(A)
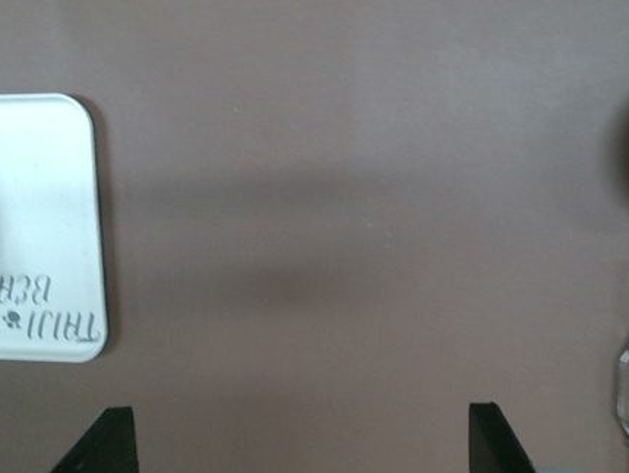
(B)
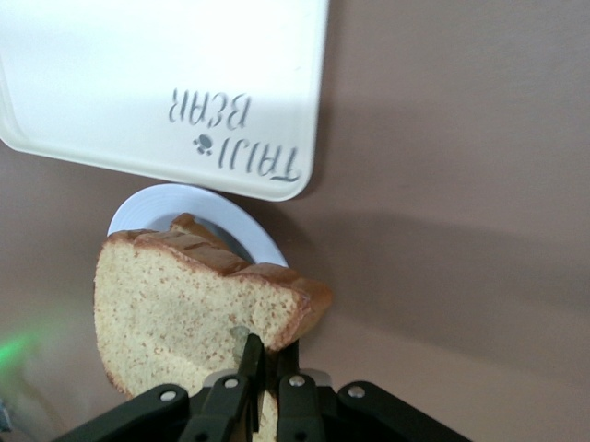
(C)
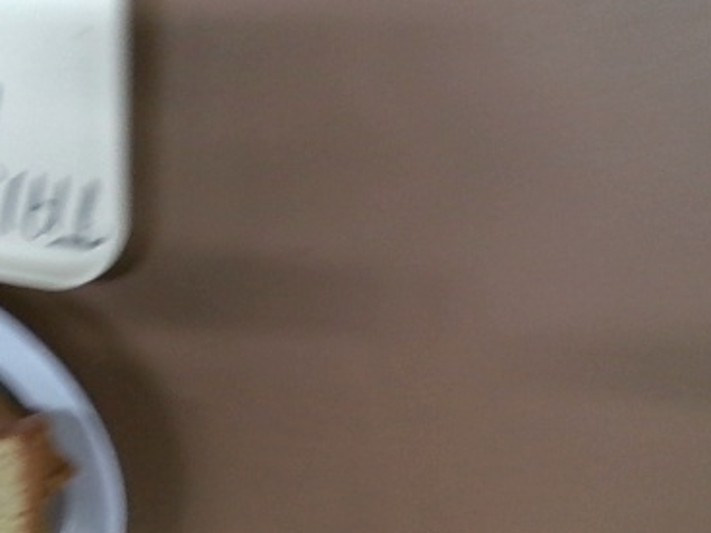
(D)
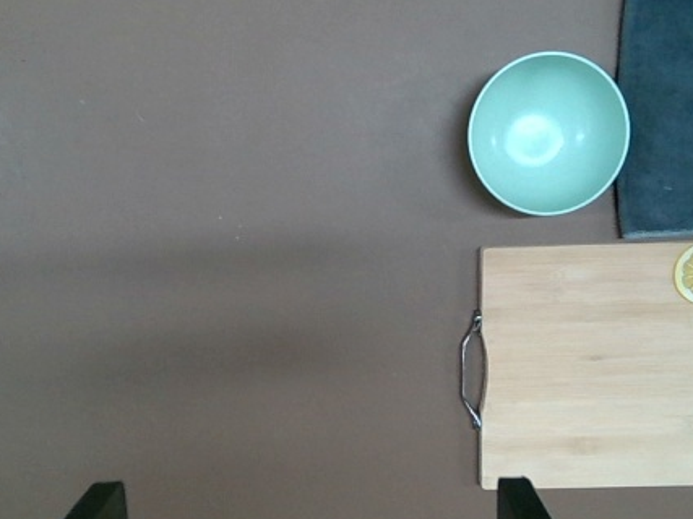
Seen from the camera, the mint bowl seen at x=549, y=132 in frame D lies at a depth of fifty-five centimetres.
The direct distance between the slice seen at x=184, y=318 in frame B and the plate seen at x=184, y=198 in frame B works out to eighteen centimetres.
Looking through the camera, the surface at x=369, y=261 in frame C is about thirty-one centimetres away.
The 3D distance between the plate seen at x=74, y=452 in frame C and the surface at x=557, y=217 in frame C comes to twenty-three centimetres.
